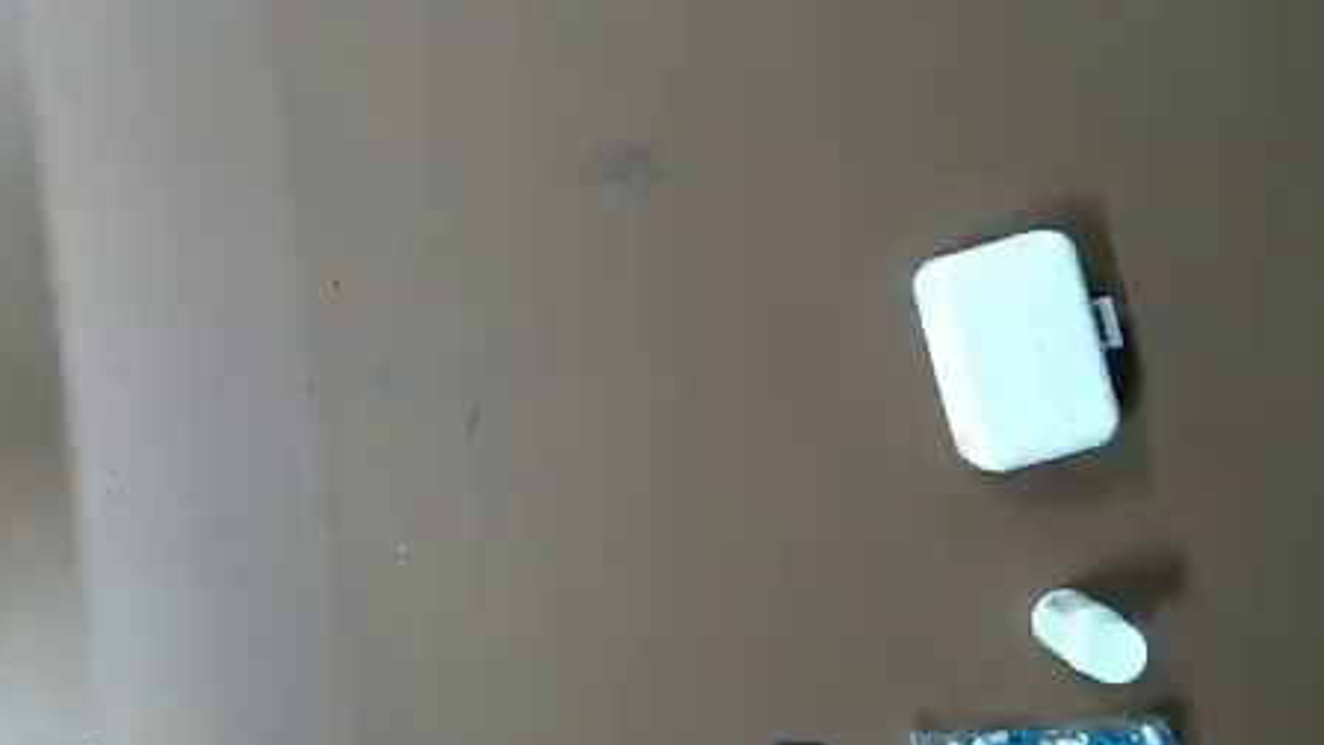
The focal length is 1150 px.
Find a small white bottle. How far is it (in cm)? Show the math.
Position in the image: (1077, 625)
Opposite edges: (1037, 601), (1143, 672)
Size in pixels = sqrt((1143 - 1037)^2 + (672 - 601)^2) = 128 px
Physical size: about 6.1 cm
Distance = focal length * physical size / size in pixels = 1150 * 6.1 / 128 = 54.8 cm
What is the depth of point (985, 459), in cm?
55.6
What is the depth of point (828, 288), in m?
0.582
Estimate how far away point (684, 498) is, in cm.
58.9
